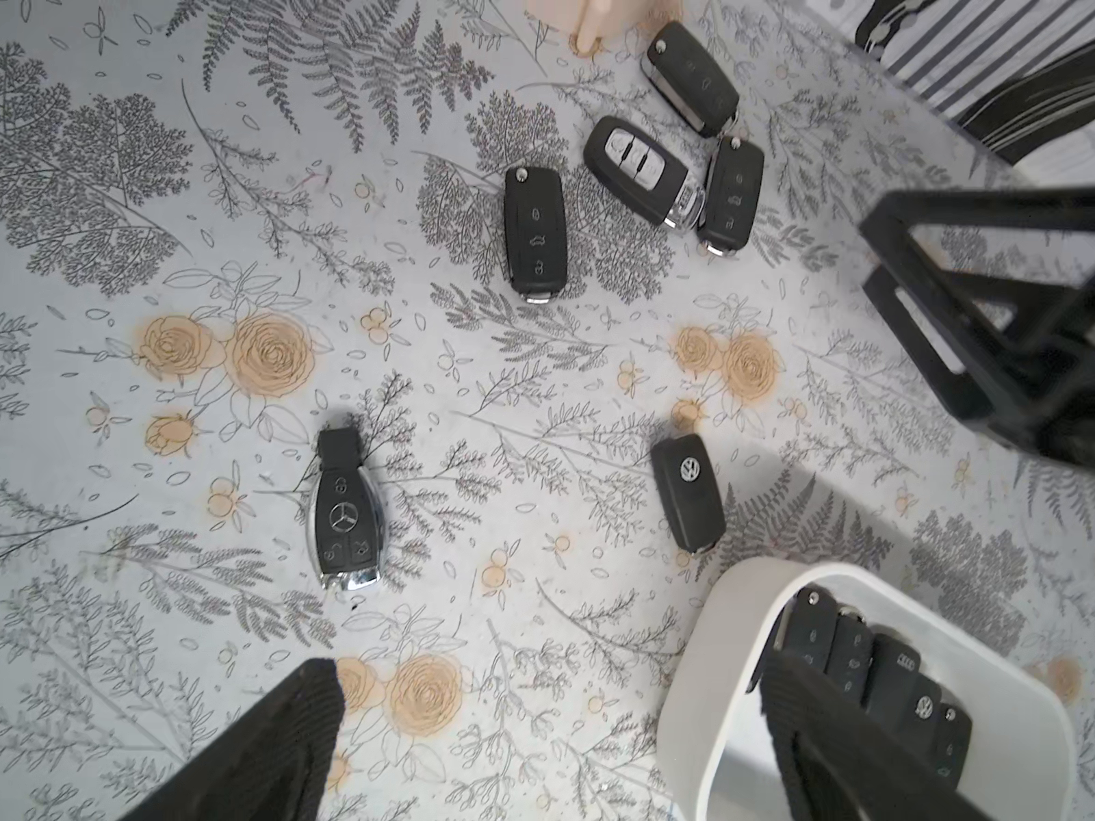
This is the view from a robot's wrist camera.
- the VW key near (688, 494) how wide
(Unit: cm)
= 3.5
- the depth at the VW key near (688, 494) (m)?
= 0.271
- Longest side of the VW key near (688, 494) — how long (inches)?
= 2.6
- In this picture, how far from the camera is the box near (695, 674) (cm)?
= 25.4
